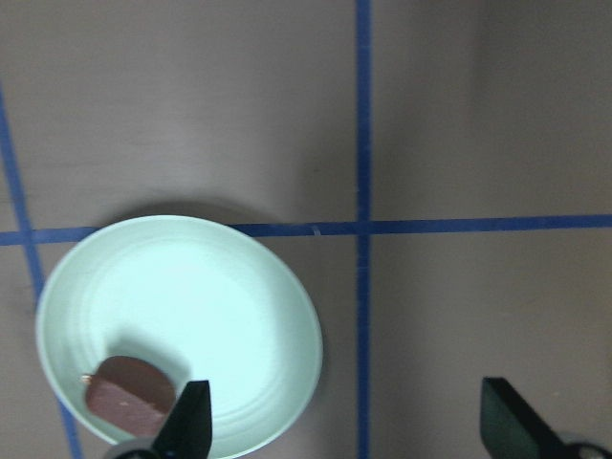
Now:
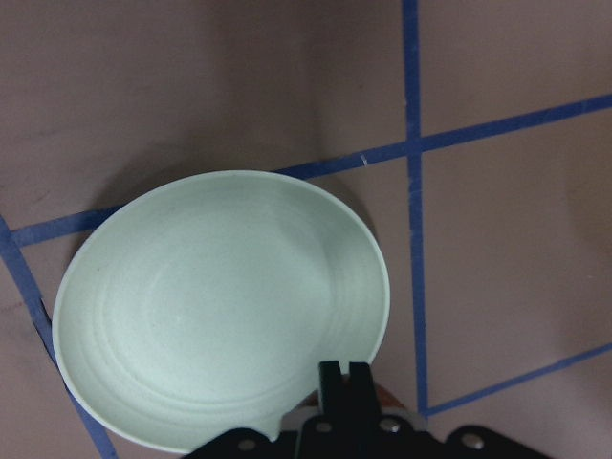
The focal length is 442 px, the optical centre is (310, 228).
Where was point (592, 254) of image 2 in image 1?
out of view
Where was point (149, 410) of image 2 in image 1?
hidden
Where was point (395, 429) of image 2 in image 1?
on the gripper
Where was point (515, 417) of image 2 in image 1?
out of view
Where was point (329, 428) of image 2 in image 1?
on the gripper
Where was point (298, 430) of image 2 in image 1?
on the gripper
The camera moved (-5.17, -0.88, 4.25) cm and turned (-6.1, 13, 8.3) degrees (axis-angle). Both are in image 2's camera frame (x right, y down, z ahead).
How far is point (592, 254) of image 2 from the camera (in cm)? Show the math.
Match in image 1: out of view, so can't triangulate
Depth ≈ 36.3 cm
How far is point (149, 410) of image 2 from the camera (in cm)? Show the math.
Match in image 1: hidden, so can't triangulate
Depth ≈ 28.8 cm
